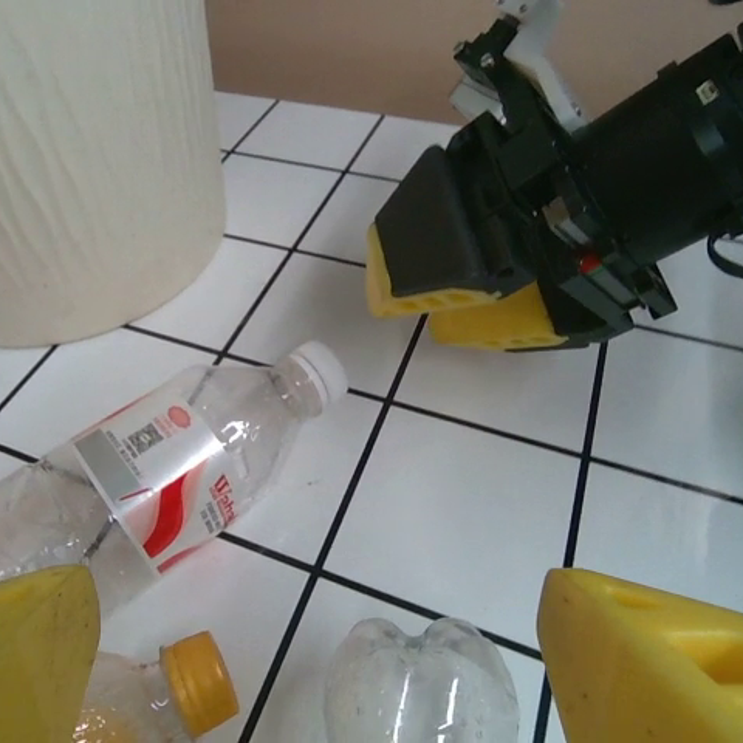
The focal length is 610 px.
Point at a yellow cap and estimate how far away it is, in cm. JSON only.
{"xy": [198, 680], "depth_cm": 19.9}
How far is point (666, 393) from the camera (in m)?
0.316
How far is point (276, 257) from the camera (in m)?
0.409
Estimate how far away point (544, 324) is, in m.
0.264
